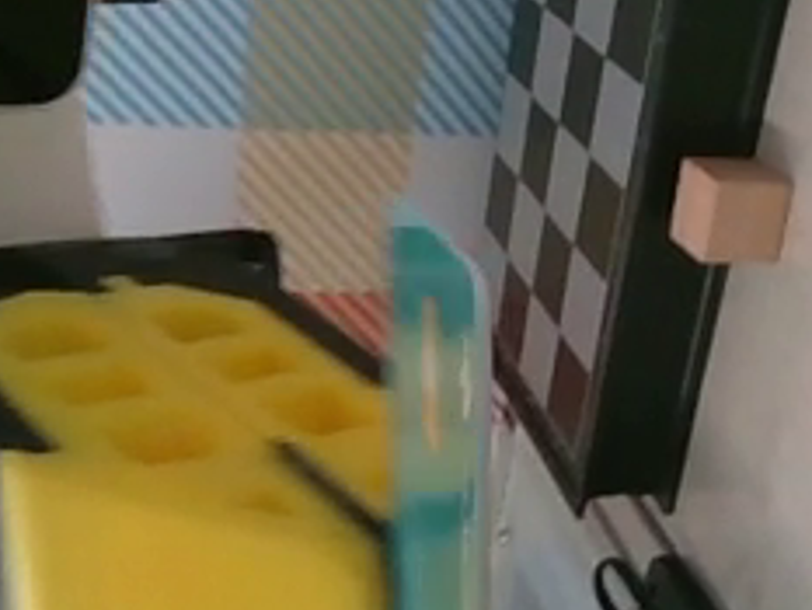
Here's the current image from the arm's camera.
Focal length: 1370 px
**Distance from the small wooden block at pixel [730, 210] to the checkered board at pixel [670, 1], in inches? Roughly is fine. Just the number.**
3

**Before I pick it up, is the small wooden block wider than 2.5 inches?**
No

